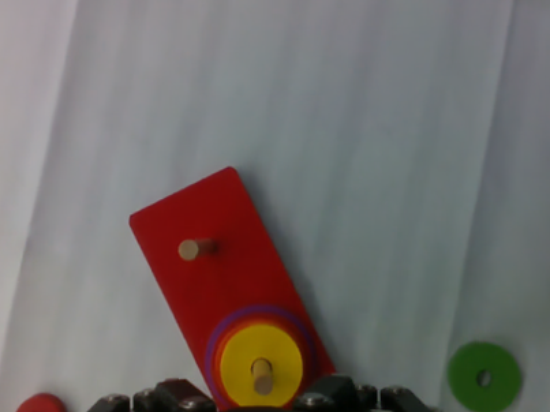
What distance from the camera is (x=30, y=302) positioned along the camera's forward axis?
0.305 m

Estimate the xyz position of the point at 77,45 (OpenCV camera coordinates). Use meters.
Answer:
(-0.101, -0.082, 0.315)

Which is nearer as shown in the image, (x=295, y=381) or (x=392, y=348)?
(x=295, y=381)

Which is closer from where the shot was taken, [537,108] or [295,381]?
[295,381]

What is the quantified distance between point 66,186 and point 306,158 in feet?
0.400

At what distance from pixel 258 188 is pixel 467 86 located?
0.119 metres

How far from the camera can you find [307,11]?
31.9 cm

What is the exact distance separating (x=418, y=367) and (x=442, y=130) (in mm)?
120

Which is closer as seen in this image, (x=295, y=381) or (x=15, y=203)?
(x=295, y=381)

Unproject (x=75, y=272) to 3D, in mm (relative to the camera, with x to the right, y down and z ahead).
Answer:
(-100, 33, 307)

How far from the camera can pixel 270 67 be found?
31.7 centimetres

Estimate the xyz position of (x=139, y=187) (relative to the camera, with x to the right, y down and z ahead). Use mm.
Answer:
(-68, -9, 311)

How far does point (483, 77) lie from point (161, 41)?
0.166 metres

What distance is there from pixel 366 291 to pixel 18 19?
22.4 cm

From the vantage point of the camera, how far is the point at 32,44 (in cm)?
31.4

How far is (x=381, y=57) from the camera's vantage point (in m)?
0.318

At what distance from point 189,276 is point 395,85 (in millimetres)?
142

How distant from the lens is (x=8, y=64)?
12.32 inches

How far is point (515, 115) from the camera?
31.8 centimetres

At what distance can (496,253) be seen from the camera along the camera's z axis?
12.31 inches

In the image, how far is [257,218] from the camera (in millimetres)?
298
